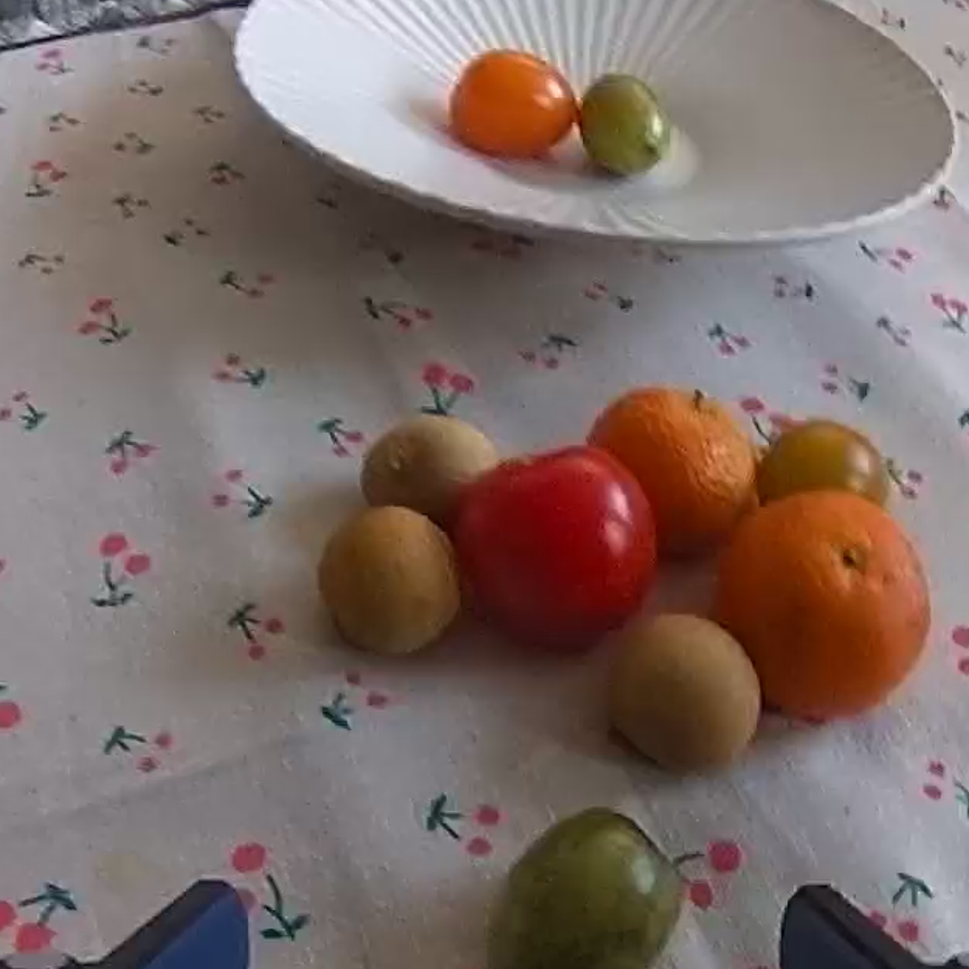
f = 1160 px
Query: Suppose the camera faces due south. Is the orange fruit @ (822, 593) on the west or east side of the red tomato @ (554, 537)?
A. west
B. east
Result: A
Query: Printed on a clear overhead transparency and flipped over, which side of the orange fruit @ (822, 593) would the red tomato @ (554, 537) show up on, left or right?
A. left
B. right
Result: B
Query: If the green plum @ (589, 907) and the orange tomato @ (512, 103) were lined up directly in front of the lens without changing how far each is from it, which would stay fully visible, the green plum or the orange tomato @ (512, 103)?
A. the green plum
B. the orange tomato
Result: A
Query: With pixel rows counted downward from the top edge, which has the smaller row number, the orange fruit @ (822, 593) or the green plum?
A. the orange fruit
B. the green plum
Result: A
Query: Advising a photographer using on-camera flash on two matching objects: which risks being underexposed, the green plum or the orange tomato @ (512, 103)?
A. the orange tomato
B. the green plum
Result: A
